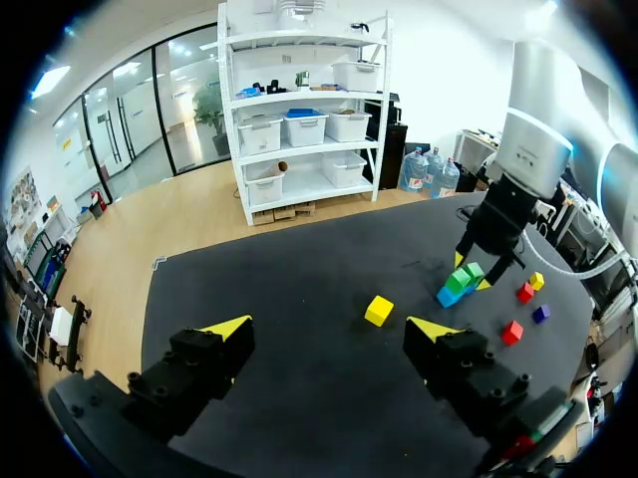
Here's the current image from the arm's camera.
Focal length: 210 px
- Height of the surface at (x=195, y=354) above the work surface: 22.1 cm
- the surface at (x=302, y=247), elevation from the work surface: 0.0 cm
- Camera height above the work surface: 29.6 cm
